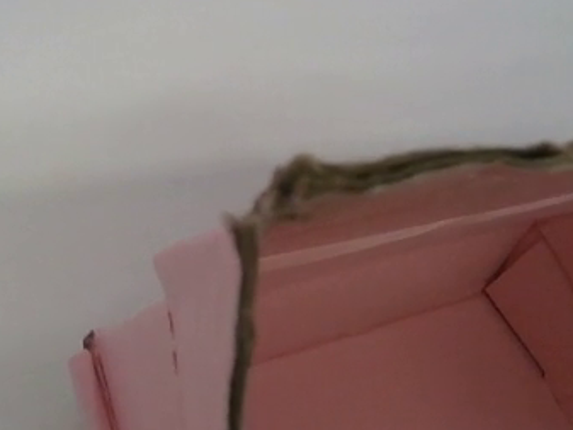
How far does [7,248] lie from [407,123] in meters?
0.171

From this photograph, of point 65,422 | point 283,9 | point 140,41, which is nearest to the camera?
point 65,422

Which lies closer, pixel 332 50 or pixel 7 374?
pixel 7 374

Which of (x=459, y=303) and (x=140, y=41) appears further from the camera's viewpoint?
(x=140, y=41)

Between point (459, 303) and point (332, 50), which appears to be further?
point (332, 50)

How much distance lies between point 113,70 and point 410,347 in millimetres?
156

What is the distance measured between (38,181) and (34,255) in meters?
0.031

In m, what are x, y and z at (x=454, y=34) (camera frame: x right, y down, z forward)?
(0.078, -0.084, 0.335)

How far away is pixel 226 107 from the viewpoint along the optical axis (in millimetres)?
271

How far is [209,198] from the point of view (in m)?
0.243

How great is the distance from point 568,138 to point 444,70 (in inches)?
2.37

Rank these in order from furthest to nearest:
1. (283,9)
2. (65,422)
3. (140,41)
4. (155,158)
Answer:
(283,9), (140,41), (155,158), (65,422)

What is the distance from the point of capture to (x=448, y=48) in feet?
1.076

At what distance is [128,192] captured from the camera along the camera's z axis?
23.5cm

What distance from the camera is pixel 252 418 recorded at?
195 mm

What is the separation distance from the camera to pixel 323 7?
32.3 cm

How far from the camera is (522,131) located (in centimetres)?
30.7

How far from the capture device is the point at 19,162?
0.751ft

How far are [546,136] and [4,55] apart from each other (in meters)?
0.231

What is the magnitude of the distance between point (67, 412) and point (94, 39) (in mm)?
159

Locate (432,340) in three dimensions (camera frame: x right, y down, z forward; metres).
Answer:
(0.046, 0.041, 0.223)

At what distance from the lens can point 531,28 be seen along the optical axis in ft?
1.160

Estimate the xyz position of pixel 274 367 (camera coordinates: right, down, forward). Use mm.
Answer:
(-4, 47, 204)
